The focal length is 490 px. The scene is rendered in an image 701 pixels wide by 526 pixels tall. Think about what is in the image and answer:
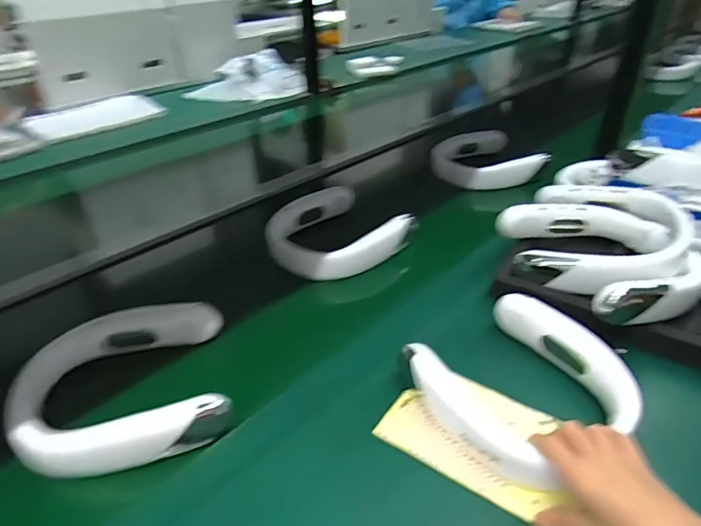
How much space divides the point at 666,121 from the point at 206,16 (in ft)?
4.676

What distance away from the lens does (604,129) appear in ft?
3.256

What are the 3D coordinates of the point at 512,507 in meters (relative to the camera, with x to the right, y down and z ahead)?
(0.141, 0.213, 0.430)

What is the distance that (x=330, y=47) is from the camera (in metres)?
2.186

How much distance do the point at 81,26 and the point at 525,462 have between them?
5.209ft

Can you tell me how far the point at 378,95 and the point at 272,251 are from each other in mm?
1486

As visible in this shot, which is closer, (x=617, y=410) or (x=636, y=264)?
(x=617, y=410)

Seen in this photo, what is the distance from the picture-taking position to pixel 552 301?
603mm

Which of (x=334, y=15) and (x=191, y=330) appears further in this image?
(x=334, y=15)

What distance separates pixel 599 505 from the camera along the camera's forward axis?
35.5cm

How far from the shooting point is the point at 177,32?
5.320 ft

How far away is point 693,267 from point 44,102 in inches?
62.83

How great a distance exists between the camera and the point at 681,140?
3.898ft

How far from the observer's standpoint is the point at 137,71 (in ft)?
5.090

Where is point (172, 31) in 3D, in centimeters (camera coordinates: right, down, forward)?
(-58.0, -75.4, 160.8)

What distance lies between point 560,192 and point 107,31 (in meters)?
1.365

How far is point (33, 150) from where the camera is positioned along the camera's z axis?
112.5 centimetres

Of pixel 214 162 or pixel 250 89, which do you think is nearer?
pixel 250 89

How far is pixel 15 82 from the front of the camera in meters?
1.367

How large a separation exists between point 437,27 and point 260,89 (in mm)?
1311

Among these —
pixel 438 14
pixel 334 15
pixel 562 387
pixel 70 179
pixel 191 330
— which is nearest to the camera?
pixel 562 387

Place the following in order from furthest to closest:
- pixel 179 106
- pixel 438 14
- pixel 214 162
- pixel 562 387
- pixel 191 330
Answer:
pixel 438 14 > pixel 214 162 > pixel 179 106 > pixel 191 330 > pixel 562 387

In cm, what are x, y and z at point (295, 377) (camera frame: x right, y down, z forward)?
(-6.1, 12.8, 55.2)
